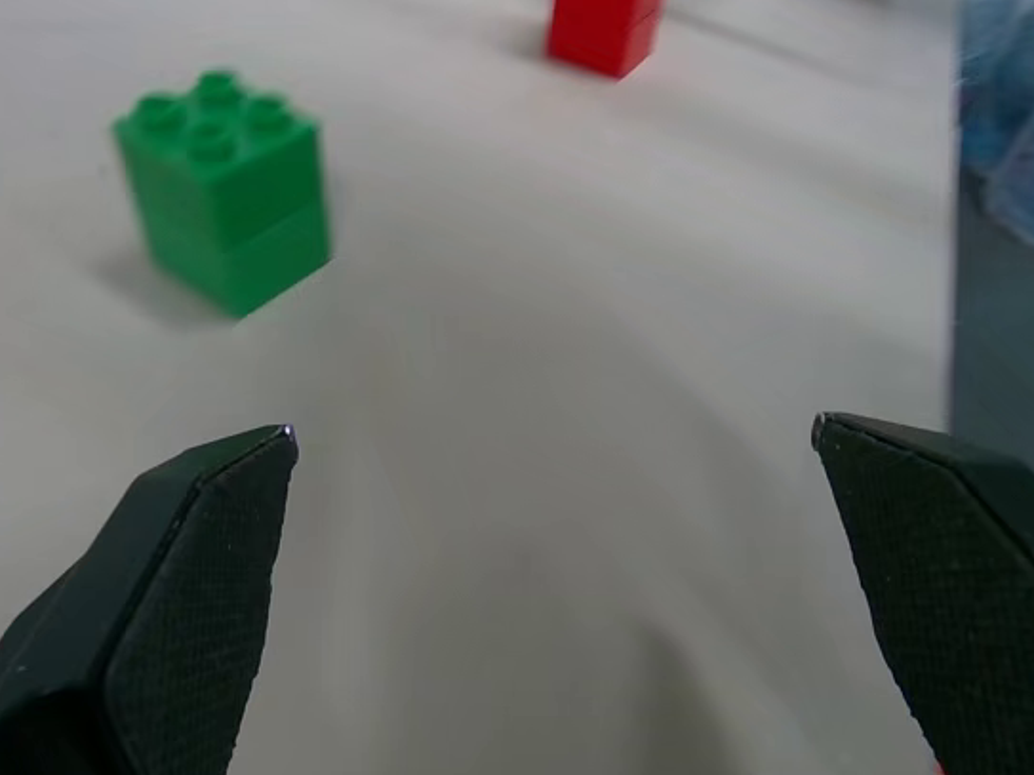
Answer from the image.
The real width of the green cube is roughly 4.7 centimeters.
The camera is separated from the green cube by 16.2 centimeters.
